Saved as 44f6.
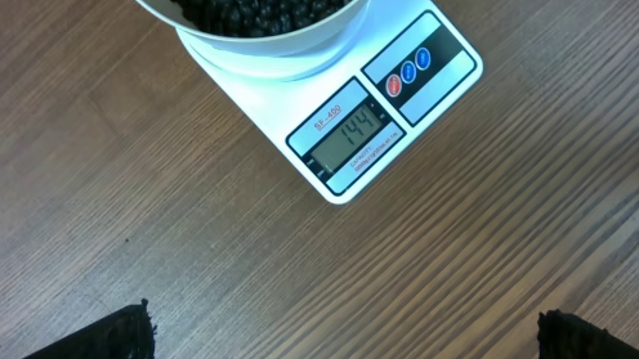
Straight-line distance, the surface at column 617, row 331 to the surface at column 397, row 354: 16.5 cm.
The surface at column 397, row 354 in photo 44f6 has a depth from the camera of 29.8 cm.
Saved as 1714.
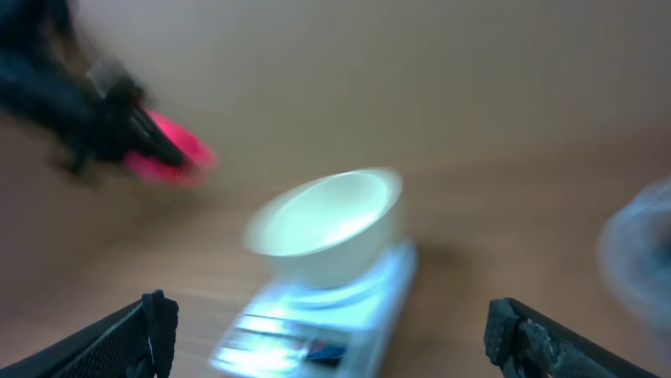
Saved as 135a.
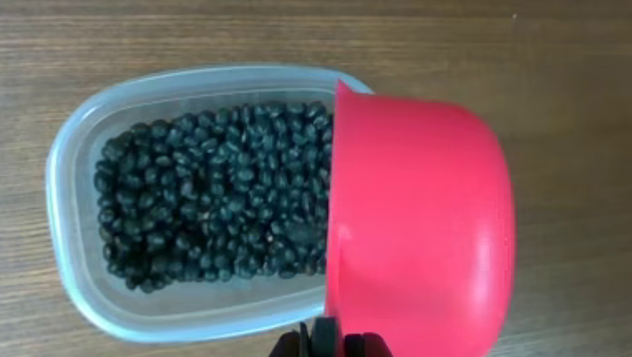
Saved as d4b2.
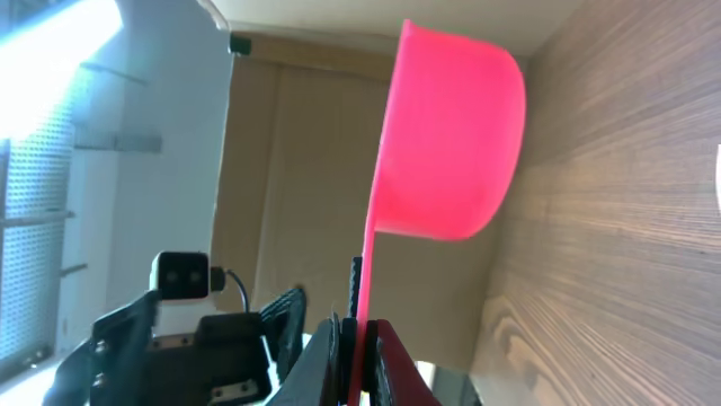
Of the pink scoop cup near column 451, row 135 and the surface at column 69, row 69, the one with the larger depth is the surface at column 69, row 69.
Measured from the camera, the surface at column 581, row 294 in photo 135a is 38.5 cm away.
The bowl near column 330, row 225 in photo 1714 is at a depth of 44.4 cm.
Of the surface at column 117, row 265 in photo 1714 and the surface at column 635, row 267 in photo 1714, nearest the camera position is the surface at column 635, row 267 in photo 1714.
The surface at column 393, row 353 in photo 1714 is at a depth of 30.6 cm.
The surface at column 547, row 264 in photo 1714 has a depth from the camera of 34.6 cm.
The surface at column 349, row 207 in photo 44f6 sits 30.8 cm from the camera.
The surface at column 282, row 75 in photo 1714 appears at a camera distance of 69.1 cm.
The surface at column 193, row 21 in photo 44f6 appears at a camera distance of 27.1 cm.
